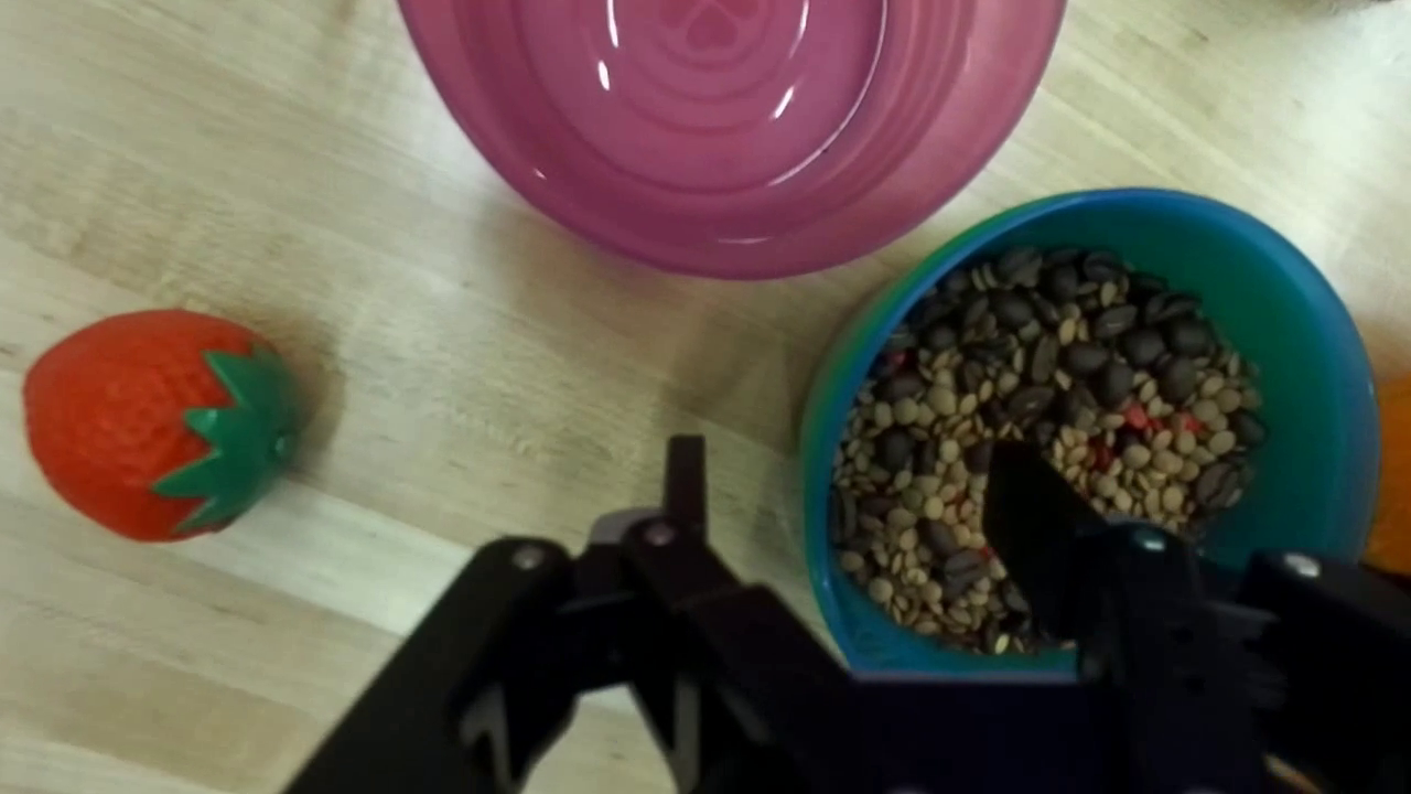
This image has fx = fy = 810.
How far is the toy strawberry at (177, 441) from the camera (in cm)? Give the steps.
Physical span: about 4.4 cm
Edges: (107, 319), (226, 526)
Apparent span = sqrt((226 - 107)^2 + (526 - 319)^2) = 239 px
Distance = focal length * physical span / apparent span = 810 * 4.4 / 239 = 14.9 cm
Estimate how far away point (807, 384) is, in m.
0.199
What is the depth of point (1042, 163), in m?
0.199
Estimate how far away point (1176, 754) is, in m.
0.073
